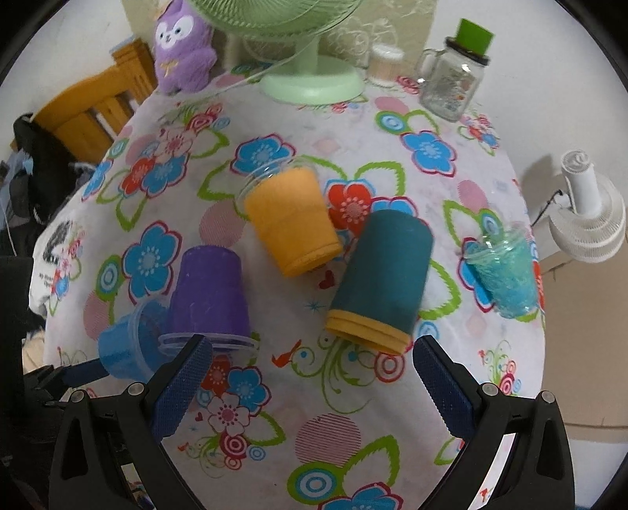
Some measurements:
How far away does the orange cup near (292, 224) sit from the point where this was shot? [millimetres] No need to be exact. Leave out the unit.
173
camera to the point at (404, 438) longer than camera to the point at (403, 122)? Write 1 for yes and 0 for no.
0
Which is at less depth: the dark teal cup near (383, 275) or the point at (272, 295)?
dark teal cup near (383, 275)
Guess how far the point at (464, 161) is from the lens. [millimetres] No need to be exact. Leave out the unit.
271
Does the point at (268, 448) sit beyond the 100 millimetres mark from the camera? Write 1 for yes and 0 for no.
1
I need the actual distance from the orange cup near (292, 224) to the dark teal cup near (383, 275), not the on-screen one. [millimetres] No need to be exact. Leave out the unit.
75
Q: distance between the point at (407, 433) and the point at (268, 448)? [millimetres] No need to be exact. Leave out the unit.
128
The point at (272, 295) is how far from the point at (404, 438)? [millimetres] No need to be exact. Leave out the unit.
185
